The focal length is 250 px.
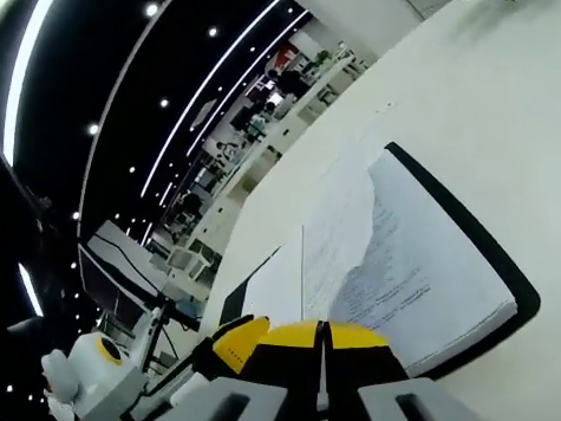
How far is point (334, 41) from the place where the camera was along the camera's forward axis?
18.112 feet

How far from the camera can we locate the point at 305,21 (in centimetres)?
536.1

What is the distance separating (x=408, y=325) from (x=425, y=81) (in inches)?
17.62

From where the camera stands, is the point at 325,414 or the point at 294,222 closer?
the point at 325,414

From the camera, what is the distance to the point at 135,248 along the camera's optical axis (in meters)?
4.386

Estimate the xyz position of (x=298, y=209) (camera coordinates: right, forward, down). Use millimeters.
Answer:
(37, 515, -1)

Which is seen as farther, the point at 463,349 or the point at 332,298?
the point at 332,298

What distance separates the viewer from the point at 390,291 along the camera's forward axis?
0.180 metres

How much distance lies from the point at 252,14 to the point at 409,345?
570.9 centimetres

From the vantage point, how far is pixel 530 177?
0.118m

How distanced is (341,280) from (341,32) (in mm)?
2957

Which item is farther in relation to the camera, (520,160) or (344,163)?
(344,163)

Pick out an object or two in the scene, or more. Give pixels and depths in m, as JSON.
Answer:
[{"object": "page", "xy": [338, 232], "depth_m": 0.307}]

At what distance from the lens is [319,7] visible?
2.022m

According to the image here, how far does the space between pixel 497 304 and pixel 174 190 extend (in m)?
6.444

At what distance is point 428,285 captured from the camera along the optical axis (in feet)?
0.496

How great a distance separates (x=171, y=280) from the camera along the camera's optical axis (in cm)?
338.0

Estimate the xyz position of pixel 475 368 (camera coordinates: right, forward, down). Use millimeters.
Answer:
(110, 90, 95)
